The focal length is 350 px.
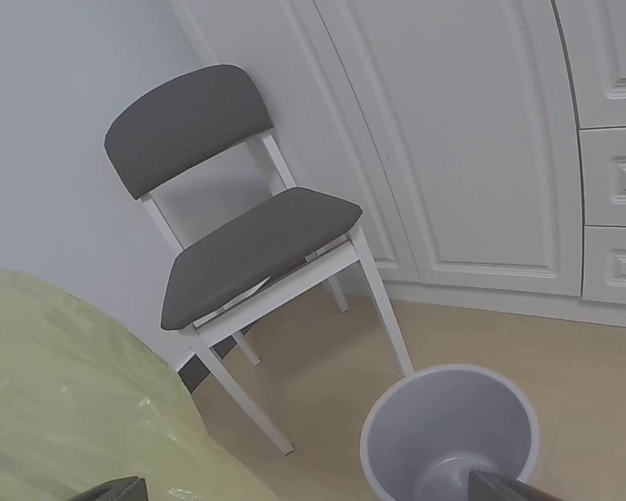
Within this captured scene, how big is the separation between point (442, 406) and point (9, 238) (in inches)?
41.44

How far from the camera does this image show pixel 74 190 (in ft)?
2.753

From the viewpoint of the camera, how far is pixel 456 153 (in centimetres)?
65.9

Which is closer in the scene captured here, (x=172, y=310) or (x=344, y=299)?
(x=172, y=310)

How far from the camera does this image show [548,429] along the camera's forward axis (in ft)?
1.701

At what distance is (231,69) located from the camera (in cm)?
79.3

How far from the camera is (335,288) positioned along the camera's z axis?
1085 millimetres

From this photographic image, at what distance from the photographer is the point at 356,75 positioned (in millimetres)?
679

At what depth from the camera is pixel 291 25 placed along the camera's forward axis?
684 millimetres

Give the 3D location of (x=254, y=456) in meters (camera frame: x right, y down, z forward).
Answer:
(-0.140, 0.492, 0.740)

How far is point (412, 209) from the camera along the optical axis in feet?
2.628

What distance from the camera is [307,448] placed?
70.5 centimetres

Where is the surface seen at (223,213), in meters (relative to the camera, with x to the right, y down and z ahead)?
(-0.301, -0.130, 1.164)

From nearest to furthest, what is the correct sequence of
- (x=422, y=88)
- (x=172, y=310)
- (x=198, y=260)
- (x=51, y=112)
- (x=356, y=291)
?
1. (x=172, y=310)
2. (x=422, y=88)
3. (x=198, y=260)
4. (x=51, y=112)
5. (x=356, y=291)

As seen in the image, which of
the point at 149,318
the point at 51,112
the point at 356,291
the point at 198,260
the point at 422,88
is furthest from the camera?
the point at 356,291

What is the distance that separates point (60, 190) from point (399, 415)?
97.3 cm

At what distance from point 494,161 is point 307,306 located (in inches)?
31.05

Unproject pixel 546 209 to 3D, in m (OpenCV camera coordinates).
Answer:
(0.446, -0.091, 0.602)

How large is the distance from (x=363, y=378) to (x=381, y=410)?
37.5 centimetres

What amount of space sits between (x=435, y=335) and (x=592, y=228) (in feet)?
1.464

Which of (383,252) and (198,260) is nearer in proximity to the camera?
(198,260)

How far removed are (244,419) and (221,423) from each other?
8.2 centimetres

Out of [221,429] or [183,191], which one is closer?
[221,429]
